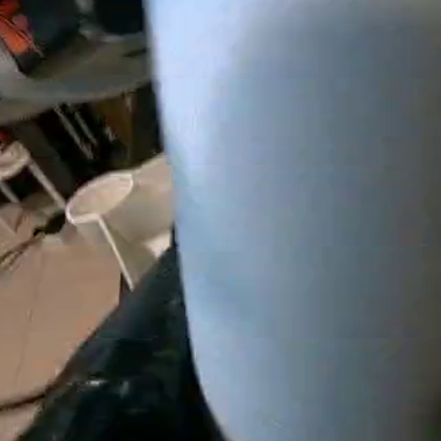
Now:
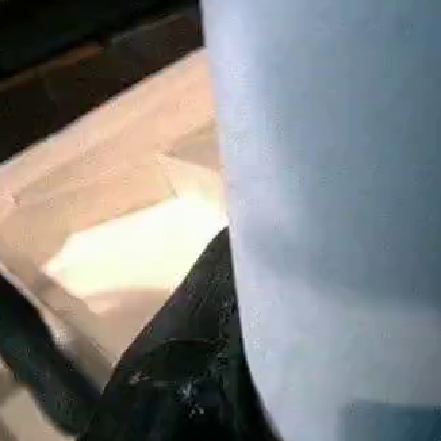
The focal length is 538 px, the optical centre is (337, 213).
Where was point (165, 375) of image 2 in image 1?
on the gripper
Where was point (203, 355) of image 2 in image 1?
on the gripper
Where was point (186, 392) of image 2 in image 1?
on the gripper
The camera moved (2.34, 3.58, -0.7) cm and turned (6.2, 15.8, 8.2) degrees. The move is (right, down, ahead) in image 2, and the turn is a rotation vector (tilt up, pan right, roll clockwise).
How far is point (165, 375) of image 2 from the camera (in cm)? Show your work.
Match in image 1: it moves with the camera, so can't triangulate
Estimated depth ~ 6.9 cm
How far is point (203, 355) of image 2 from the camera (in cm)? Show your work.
Match in image 1: it moves with the camera, so can't triangulate
Estimated depth ~ 7.2 cm
